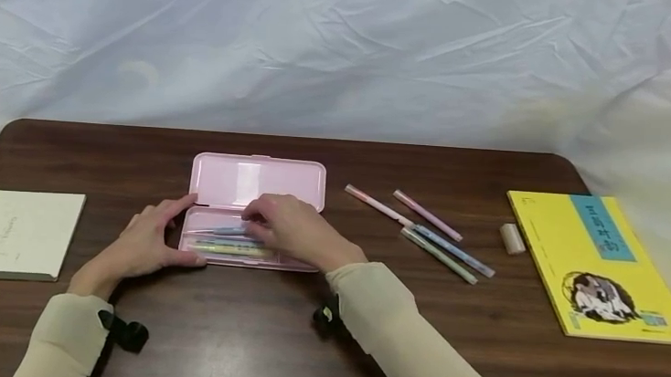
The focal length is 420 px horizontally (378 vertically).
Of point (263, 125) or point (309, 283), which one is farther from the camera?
point (263, 125)

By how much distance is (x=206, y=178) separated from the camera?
0.607 metres

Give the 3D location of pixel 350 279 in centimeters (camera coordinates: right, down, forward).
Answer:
(1.3, 10.8, 48.2)

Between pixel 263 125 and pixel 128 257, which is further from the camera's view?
pixel 263 125

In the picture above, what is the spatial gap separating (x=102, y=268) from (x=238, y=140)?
1.193ft

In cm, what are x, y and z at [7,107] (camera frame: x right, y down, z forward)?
(-53.3, -14.3, 59.5)

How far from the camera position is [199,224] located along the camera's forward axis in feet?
1.949

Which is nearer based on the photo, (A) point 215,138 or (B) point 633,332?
(B) point 633,332

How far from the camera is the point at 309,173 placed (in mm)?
635

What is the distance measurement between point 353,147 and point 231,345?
1.403ft

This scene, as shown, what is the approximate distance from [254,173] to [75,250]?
27.5 cm

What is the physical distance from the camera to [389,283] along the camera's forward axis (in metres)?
0.477

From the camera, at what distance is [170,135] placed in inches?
28.12

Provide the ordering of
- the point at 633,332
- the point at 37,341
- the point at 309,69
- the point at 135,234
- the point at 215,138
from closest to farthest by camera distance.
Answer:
the point at 37,341
the point at 135,234
the point at 309,69
the point at 633,332
the point at 215,138

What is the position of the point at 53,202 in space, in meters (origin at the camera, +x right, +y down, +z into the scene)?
(-0.415, 0.027, 0.567)

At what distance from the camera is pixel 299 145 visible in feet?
2.490

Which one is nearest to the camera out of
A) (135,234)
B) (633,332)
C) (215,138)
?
(135,234)

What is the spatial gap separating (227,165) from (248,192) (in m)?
0.054

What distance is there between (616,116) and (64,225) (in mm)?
854

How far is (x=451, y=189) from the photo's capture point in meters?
0.746

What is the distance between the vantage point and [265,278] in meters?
0.580

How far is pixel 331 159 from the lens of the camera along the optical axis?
74.6cm

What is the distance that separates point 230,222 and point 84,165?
10.60 inches
